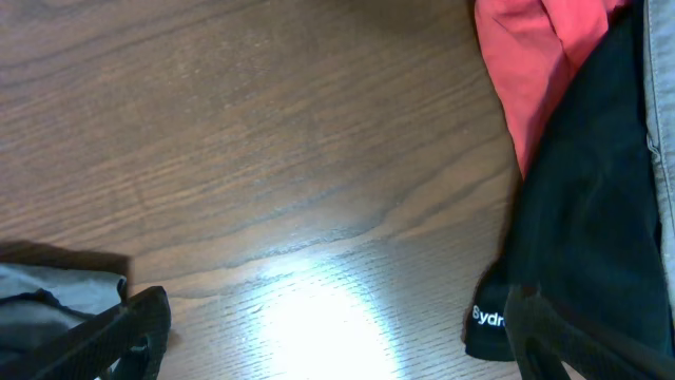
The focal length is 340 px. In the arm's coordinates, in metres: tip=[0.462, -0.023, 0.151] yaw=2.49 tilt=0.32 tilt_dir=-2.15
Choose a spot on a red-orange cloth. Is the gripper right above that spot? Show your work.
Red-orange cloth: pixel (540, 35)
Going straight down, the gripper lands at: (340, 213)
Error right in the picture ≈ 0.130 m
Error up in the picture ≈ 0.121 m
Picture right, in the arm's axes = (cos(yaw), sin(yaw)) = (cos(2.49), sin(2.49)) = (-0.795, 0.606)
Picture up, in the arm's axes = (-sin(yaw), cos(yaw)) = (-0.606, -0.795)
Move = error right × picture right + error up × picture up = 0.130 × (-0.795, 0.606) + 0.121 × (-0.606, -0.795) = (-0.177, -0.017) m
Target = tip + move = (0.462, -0.023) + (-0.177, -0.017) = (0.285, -0.040) m
Length of the move = √((-0.177)² + (-0.017)²) = 0.178 m
Lined up (within 0.02 m)? 0.178 ≥ 0.02, so no
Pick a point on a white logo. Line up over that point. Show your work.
White logo: pixel (493, 318)
Going straight down, the gripper lands at: (340, 213)
Error right in the picture ≈ 0.112 m
Error up in the picture ≈ -0.076 m
Picture right, in the arm's axes = (cos(yaw), sin(yaw)) = (cos(2.49), sin(2.49)) = (-0.795, 0.606)
Picture up, in the arm's axes = (-sin(yaw), cos(yaw)) = (-0.606, -0.795)
Move = error right × picture right + error up × picture up = 0.112 × (-0.795, 0.606) + (-0.076) × (-0.606, -0.795) = (-0.043, 0.128) m
Target = tip + move = (0.462, -0.023) + (-0.043, 0.128) = (0.419, 0.105) m
Length of the move = √((-0.043)² + 0.128²) = 0.135 m
Lined up before moving (within 0.02 m)? 0.135 ≥ 0.02, so no
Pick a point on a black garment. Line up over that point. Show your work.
Black garment: pixel (582, 253)
Going straight down, the gripper lands at: (340, 213)
Error right in the picture ≈ 0.167 m
Error up in the picture ≈ -0.025 m
Picture right, in the arm's axes = (cos(yaw), sin(yaw)) = (cos(2.49), sin(2.49)) = (-0.795, 0.606)
Picture up, in the arm's axes = (-sin(yaw), cos(yaw)) = (-0.606, -0.795)
Move = error right × picture right + error up × picture up = 0.167 × (-0.795, 0.606) + (-0.025) × (-0.606, -0.795) = (-0.118, 0.121) m
Target = tip + move = (0.462, -0.023) + (-0.118, 0.121) = (0.344, 0.098) m
Length of the move = √((-0.118)² + 0.121²) = 0.169 m
Lined up before moving (within 0.02 m)? 0.169 ≥ 0.02, so no
